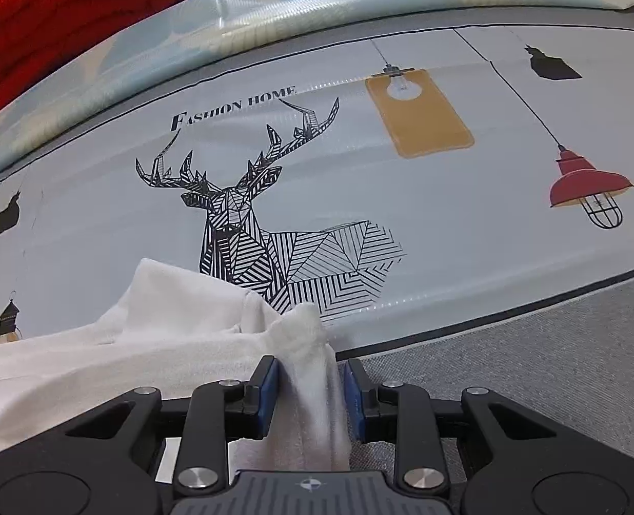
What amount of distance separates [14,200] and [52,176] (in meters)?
0.066

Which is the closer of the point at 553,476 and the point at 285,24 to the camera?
the point at 553,476

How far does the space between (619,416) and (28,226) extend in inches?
19.53

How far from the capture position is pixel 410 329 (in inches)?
7.44

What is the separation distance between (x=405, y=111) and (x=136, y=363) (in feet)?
0.833

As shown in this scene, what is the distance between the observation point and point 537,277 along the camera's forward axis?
189 millimetres

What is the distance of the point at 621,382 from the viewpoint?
0.480 ft

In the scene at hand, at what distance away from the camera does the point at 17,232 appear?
313 mm

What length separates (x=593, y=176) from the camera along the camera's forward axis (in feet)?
0.710

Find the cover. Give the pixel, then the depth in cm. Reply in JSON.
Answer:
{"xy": [572, 369], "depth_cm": 15.8}

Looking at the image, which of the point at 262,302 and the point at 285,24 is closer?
the point at 262,302

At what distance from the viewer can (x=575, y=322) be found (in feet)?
0.557

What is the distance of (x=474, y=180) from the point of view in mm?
232

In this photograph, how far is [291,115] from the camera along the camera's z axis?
0.302 m

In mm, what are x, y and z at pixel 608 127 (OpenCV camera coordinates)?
(243, -112, 238)

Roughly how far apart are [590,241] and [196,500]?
0.791 feet

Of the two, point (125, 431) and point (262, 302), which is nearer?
point (125, 431)

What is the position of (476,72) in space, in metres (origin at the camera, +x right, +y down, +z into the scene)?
(0.143, -0.168, 0.297)
